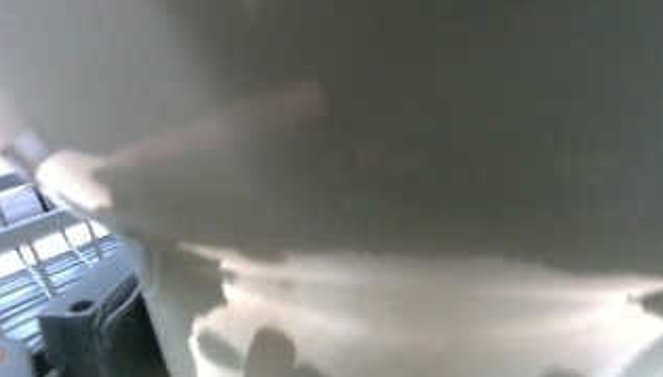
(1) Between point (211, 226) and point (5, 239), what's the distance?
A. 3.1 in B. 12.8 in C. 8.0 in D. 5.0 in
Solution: C
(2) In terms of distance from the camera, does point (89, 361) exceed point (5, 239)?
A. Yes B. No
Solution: B
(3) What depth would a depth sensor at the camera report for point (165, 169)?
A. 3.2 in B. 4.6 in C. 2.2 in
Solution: C
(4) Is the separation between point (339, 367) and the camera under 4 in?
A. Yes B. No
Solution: A
